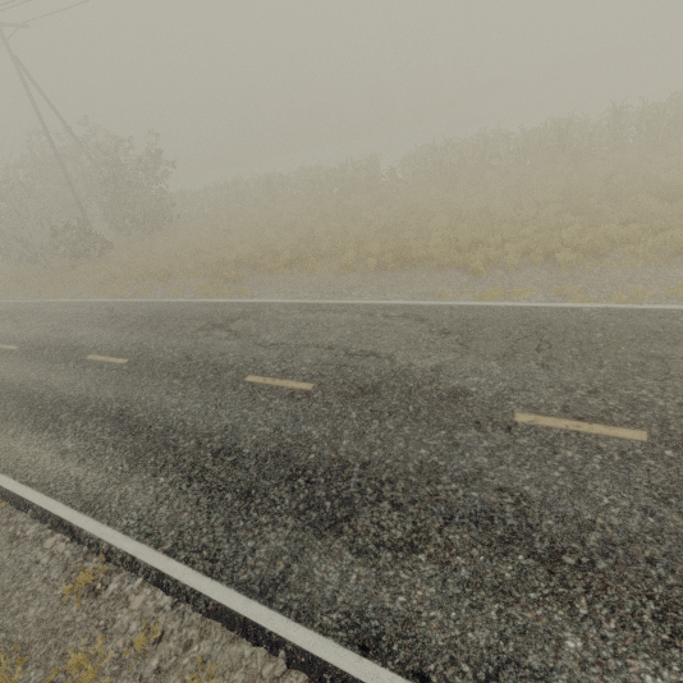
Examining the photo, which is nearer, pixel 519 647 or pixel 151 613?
pixel 519 647

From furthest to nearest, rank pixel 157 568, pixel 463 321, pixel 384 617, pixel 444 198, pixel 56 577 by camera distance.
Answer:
pixel 444 198 → pixel 463 321 → pixel 56 577 → pixel 157 568 → pixel 384 617

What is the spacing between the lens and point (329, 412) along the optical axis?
22.8ft

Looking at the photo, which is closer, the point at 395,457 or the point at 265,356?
the point at 395,457

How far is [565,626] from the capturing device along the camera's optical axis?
3.79 meters

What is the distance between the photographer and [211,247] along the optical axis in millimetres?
18765

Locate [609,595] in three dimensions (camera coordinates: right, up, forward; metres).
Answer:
(2.49, -2.37, 3.92)

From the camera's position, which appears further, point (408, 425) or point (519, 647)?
point (408, 425)

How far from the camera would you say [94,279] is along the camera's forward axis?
19.9m

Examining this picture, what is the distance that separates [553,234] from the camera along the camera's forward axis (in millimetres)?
11469

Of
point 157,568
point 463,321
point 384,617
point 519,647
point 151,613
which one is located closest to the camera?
point 519,647

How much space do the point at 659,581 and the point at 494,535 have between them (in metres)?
1.44

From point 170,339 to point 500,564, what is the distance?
31.1ft

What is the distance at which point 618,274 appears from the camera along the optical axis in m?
9.34

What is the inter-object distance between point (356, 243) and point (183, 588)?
12888 millimetres

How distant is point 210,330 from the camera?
10938mm

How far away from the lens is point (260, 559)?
4973 mm

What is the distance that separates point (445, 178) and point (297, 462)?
17997 mm
